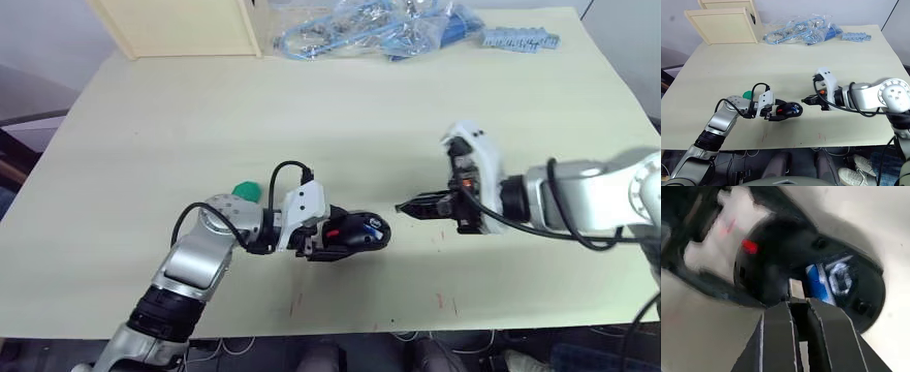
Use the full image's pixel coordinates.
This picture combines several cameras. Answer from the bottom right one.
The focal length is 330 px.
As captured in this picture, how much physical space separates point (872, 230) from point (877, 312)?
56mm

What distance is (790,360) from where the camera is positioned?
6.8cm

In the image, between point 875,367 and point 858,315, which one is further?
point 858,315

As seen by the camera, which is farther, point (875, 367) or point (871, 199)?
point (871, 199)

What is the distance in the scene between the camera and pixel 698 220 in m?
0.20

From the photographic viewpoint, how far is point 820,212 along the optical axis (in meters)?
0.23

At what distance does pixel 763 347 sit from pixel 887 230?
15.8cm

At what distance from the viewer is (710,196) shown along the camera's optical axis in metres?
0.20

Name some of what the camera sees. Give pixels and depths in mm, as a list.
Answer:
- tiny receiver (796,289): 193 mm

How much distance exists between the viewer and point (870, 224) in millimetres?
213

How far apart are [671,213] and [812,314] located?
13.1 centimetres

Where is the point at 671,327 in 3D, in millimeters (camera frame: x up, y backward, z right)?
(-41, -275, -98)

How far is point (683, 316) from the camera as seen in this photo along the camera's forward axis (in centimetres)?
27.1

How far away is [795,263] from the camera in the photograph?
0.642 ft

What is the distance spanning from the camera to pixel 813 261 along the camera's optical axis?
191mm

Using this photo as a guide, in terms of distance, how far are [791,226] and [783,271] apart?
31 millimetres

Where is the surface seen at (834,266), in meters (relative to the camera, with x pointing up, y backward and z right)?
(0.007, -0.188, 0.028)

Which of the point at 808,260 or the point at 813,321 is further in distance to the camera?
the point at 808,260
